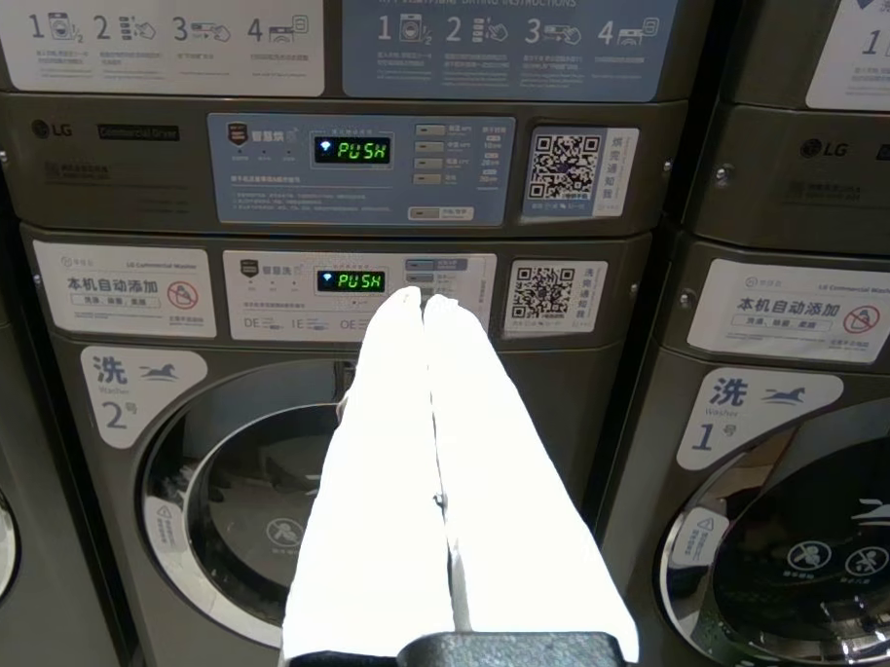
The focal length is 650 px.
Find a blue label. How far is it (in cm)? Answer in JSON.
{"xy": [447, 50], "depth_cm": 55.0}
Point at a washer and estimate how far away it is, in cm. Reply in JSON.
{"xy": [789, 527], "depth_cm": 82.8}
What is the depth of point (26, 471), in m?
0.850
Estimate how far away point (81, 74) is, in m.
0.564
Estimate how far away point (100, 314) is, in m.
0.696
